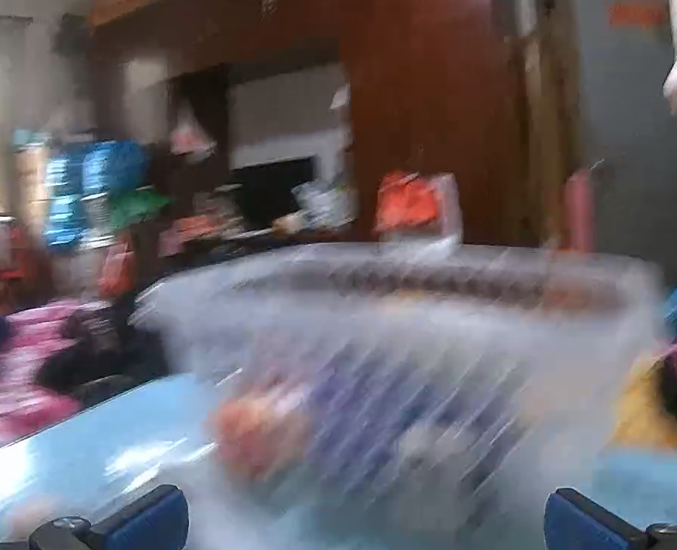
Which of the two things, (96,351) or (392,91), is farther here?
(392,91)

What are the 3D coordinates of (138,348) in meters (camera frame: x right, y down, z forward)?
(-0.491, 0.169, 1.310)

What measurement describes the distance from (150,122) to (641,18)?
2789 mm

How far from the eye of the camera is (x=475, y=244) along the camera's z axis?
2.456 metres

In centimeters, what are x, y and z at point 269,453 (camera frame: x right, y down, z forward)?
(-4.0, 10.0, 30.8)

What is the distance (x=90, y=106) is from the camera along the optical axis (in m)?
3.526

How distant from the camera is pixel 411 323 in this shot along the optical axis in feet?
0.744

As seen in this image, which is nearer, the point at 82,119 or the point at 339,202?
the point at 339,202

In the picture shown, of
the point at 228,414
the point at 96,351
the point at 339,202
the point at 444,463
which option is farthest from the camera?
the point at 339,202

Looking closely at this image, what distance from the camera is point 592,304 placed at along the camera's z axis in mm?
348

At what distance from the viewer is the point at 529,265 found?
1.232 ft

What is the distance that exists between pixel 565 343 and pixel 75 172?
11.474 feet

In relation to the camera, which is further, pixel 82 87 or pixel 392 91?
pixel 82 87

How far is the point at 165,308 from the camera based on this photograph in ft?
0.994

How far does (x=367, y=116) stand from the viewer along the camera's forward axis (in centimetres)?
261.3

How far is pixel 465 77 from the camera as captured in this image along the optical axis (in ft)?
7.743

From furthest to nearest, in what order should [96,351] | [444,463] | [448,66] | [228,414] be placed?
[448,66]
[96,351]
[228,414]
[444,463]

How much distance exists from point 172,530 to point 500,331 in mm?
142

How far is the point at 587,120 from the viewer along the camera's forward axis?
240.3 cm

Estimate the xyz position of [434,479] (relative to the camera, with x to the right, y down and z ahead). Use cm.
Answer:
(4.6, 9.7, 25.3)

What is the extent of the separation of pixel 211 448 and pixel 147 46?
3.457 m

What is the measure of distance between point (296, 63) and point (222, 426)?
3.020 m

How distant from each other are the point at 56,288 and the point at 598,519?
369.7 centimetres
